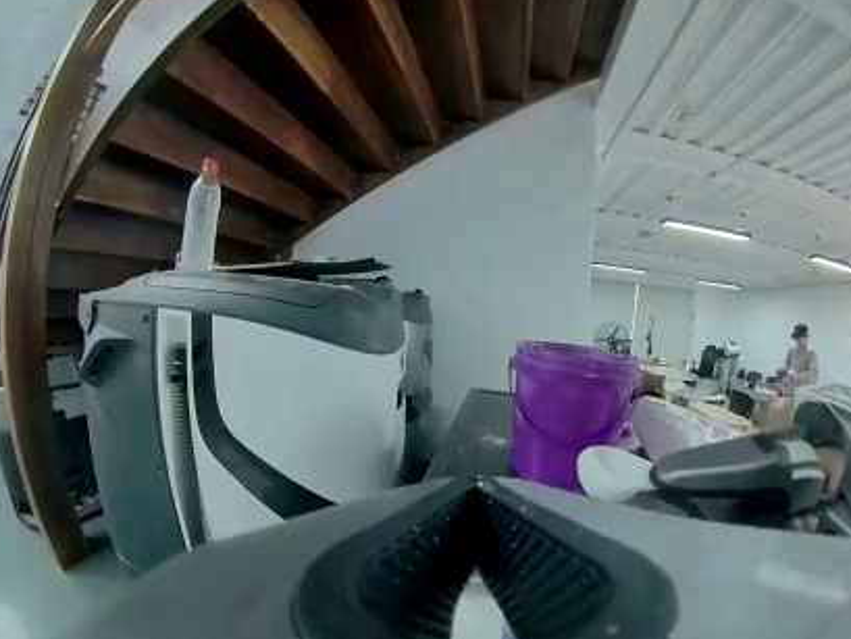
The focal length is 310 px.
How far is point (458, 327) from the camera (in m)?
1.67
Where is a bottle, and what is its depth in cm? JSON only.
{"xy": [204, 196], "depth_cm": 48.5}
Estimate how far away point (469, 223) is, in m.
1.62
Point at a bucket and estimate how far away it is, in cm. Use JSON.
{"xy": [575, 396], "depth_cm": 33.2}
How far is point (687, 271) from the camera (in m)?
4.06
